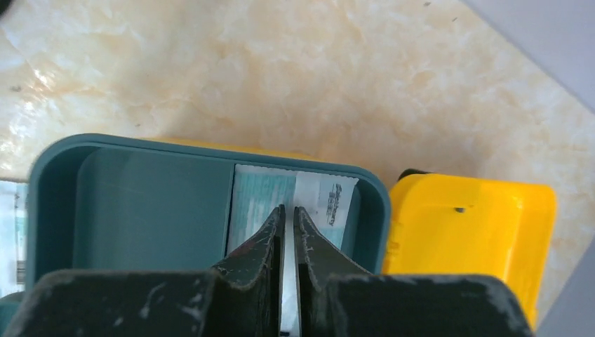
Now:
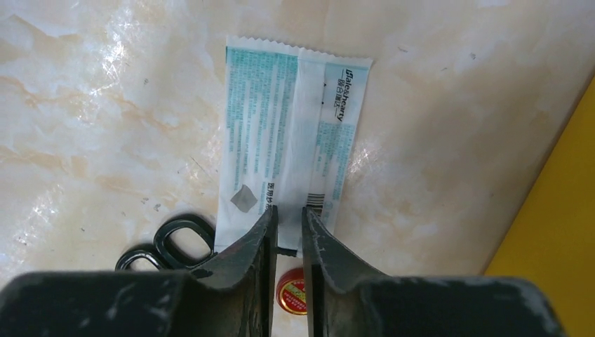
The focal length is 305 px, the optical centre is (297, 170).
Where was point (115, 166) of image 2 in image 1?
out of view
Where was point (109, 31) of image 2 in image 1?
out of view
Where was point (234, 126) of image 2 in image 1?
out of view
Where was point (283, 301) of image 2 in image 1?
out of view
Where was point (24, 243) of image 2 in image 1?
out of view
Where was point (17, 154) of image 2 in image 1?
out of view
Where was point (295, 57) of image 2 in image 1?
out of view
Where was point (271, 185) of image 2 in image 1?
out of view
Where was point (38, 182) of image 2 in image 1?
out of view
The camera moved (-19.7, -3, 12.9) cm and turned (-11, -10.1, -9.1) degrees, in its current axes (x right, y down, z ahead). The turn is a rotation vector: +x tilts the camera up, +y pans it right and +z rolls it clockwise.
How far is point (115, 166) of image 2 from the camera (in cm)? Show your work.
In image 1: out of view, so can't triangulate
Depth by eye ≈ 14.6 cm
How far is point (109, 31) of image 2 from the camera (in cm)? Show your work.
In image 1: out of view, so can't triangulate
Depth by eye ≈ 12.6 cm
